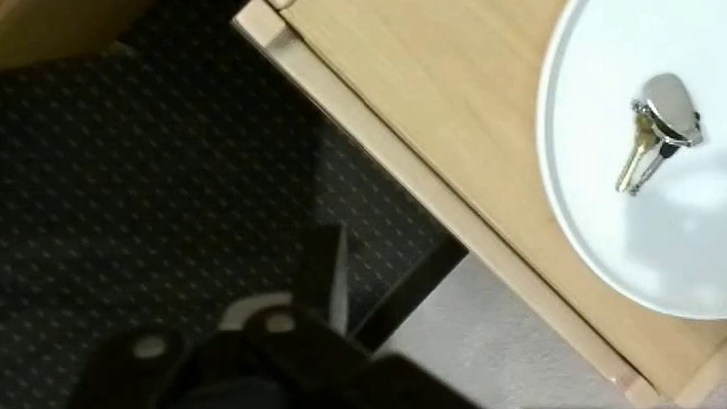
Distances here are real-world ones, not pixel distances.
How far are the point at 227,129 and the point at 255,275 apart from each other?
24.3 cm

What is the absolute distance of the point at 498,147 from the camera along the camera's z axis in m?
0.425

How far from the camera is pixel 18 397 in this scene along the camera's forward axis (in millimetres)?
1183

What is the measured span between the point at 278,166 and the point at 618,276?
78.0 cm

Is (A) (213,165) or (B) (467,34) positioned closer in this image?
(B) (467,34)

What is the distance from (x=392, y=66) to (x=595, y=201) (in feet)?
0.488

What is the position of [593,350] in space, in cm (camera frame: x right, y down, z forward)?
(15.2, 9.6, 48.0)

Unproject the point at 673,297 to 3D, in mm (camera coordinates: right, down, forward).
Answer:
(197, 59, 457)

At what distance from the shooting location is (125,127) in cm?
110.6

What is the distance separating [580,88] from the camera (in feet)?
1.367

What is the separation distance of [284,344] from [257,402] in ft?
0.037

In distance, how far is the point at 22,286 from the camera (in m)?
1.140

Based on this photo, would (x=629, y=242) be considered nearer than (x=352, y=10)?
No

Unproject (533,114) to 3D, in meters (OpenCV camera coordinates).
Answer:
(0.100, -0.053, 0.423)

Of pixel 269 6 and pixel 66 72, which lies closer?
pixel 269 6

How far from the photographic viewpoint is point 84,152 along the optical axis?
3.624 feet

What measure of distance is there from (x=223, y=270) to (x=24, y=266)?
286mm

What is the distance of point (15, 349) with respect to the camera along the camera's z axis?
3.820 ft

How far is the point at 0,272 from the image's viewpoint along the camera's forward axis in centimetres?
112.8

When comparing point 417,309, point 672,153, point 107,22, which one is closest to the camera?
point 672,153

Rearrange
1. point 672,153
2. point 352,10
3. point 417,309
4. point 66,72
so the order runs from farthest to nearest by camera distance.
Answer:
point 417,309 → point 66,72 → point 672,153 → point 352,10

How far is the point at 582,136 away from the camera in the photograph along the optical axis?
424 mm

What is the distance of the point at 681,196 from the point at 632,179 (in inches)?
1.48
